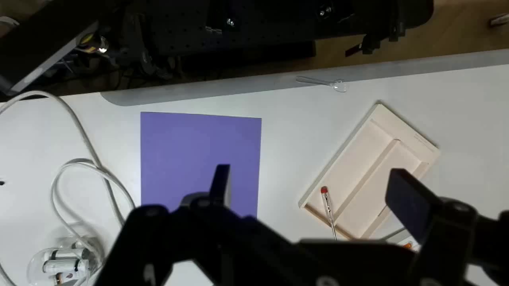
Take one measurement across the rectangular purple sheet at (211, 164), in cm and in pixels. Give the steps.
True size ≈ 25.9 cm
Opposite edges: (140, 161), (259, 167)
Size in pixels = √((259 − 140)² + (167 − 161)²) = 119 px
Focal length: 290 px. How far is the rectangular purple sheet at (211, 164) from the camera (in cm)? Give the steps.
Depth = focal length × true size ÷ size in pixels = 290 × 25.9 ÷ 119 = 63.1 cm
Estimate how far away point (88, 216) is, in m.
0.642
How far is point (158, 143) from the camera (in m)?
0.630
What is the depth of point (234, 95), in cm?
62.8
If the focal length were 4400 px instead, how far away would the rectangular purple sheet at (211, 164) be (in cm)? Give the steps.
Depth = focal length × true size ÷ size in pixels = 4400 × 25.9 ÷ 119 = 957.6 cm
